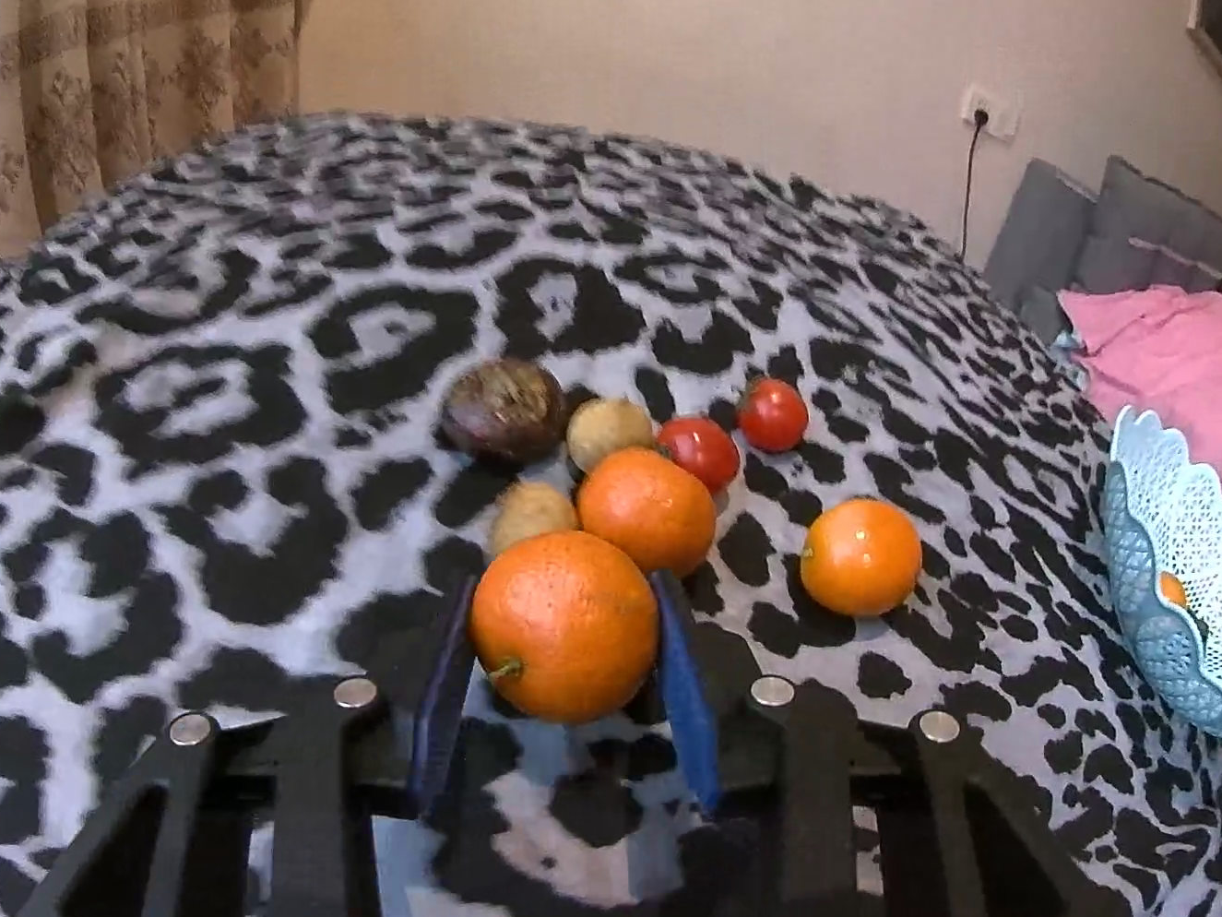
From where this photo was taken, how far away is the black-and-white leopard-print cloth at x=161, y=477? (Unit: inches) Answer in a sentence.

Measured from the camera, the black-and-white leopard-print cloth at x=161, y=477 is 6.1 inches away.

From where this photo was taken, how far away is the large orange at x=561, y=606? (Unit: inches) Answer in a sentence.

Measured from the camera, the large orange at x=561, y=606 is 3.8 inches away.

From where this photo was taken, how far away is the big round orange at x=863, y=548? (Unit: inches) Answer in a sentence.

Measured from the camera, the big round orange at x=863, y=548 is 5.8 inches away.

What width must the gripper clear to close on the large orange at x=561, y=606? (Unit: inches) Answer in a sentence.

The span of the large orange at x=561, y=606 from edge to edge is 1.4 inches.

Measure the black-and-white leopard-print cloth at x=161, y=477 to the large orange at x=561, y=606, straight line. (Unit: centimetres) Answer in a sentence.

The Euclidean distance from the black-and-white leopard-print cloth at x=161, y=477 to the large orange at x=561, y=606 measures 14.6 centimetres.

